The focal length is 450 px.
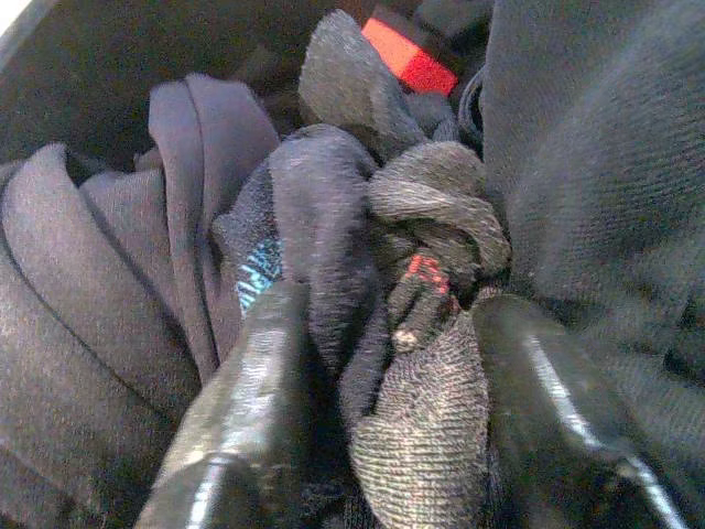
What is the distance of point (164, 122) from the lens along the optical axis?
124mm

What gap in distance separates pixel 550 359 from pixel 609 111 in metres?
0.047

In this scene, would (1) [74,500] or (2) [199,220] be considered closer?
(1) [74,500]

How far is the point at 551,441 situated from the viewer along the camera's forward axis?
0.063 metres

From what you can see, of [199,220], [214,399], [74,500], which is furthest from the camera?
[199,220]

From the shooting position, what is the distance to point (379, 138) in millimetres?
114

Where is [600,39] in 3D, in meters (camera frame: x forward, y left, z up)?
(0.087, -0.047, 0.043)

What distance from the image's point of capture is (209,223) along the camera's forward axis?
115mm

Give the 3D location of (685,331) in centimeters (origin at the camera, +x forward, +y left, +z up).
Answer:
(8.2, -6.0, -1.2)

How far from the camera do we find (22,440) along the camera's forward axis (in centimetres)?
8.2

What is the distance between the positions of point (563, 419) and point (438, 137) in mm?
91

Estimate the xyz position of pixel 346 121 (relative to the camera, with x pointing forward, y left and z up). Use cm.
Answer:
(11.9, 0.3, 3.7)

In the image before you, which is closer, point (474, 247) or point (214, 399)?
point (214, 399)

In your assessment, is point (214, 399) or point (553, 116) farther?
point (553, 116)

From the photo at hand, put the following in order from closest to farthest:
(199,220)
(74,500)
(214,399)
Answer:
(214,399)
(74,500)
(199,220)

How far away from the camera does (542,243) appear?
94mm

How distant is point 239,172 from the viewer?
125 millimetres

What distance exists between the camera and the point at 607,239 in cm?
8.5

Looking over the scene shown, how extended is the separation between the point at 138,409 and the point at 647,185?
0.355 feet

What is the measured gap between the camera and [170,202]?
0.113 m

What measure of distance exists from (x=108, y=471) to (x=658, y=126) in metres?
0.118
